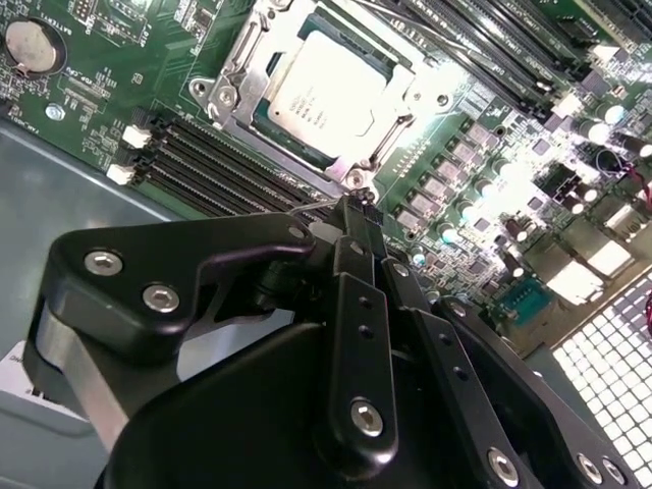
Input: From the camera, how far is the spot at (481, 205), in inches? Leave out the unit.
Output: 8.1
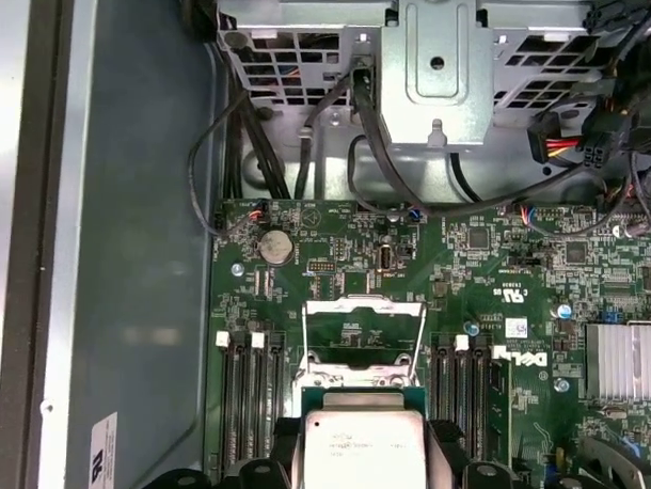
Input: From the camera, how far is the held cpu at (364, 452), in inches? Leave out the unit.
Output: 5.8
